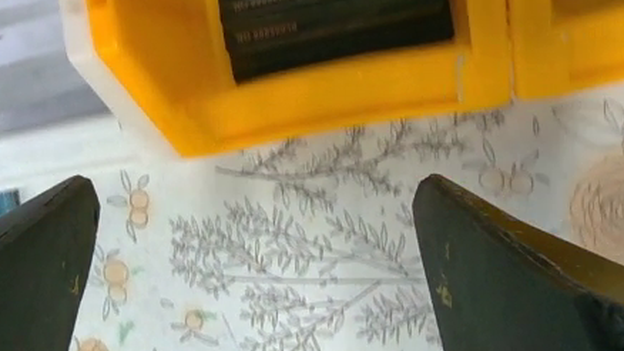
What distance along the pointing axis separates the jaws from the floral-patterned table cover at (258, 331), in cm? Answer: 1.6
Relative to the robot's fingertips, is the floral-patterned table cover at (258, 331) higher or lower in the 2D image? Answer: lower
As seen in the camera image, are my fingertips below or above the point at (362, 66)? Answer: below
